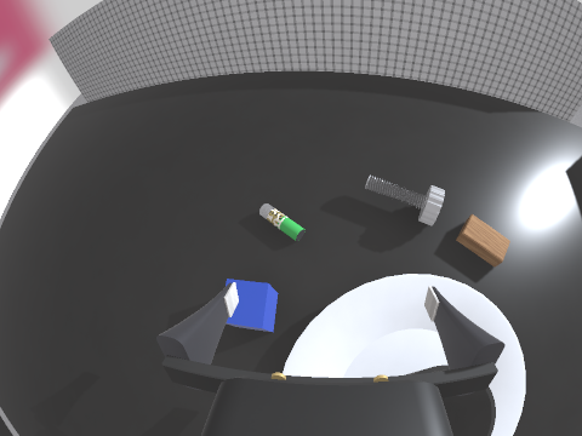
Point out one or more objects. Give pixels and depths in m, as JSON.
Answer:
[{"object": "plate", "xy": [405, 338], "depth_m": 0.193}, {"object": "battery", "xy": [281, 222], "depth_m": 0.255}, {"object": "block", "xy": [254, 305], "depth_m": 0.197}, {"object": "bolt", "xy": [428, 206], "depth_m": 0.218}]

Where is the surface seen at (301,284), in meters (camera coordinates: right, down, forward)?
(0.009, 0.060, 0.237)

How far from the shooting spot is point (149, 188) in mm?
330

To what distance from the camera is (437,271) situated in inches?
8.61

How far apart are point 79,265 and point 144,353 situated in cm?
17.7

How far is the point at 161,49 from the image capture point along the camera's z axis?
46.5cm

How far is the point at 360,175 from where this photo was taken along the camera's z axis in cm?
28.5

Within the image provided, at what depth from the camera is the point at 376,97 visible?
351mm

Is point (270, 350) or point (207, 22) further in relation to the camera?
point (207, 22)

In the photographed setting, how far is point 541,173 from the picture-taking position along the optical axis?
246 mm

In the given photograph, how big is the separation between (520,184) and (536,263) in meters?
0.11

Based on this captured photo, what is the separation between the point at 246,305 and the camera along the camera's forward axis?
7.80 inches

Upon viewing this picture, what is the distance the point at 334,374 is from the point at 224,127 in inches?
13.30

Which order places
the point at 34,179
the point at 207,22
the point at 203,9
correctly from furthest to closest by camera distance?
the point at 34,179, the point at 207,22, the point at 203,9

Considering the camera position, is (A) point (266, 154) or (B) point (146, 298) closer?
(B) point (146, 298)

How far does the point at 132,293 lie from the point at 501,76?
26.89 inches

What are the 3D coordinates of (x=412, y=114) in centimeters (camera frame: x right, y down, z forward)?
(16.8, -14.8, 32.5)

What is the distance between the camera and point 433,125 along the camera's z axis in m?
0.31
